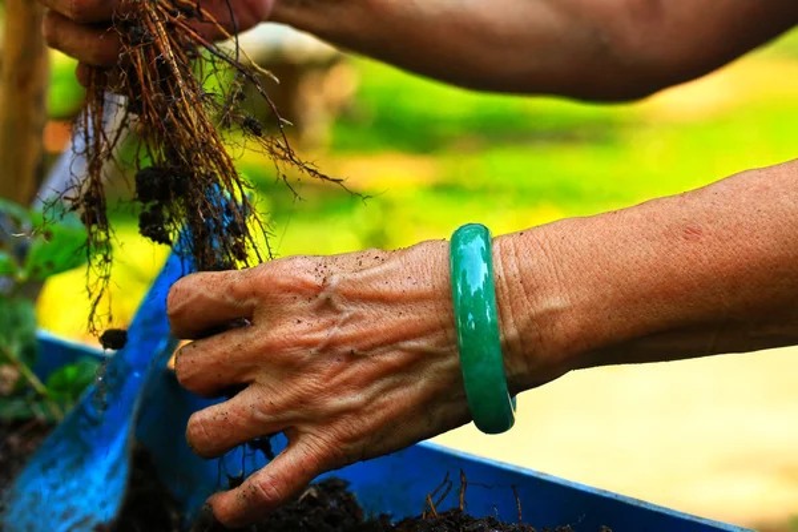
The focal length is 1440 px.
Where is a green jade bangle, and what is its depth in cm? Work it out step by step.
Pixel: (479, 330)
Endpoints: (468, 224), (492, 431)
Size in the image = sqrt((492 - 468)**2 + (431 - 224)**2) = 208 px
Actual size ~ 7.3 cm
Distance from the camera = focal length * actual size / size in the image = 1440 * 7.3 / 208 = 50.5 cm
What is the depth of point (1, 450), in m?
0.741
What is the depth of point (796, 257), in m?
0.479
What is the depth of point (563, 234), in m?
0.510
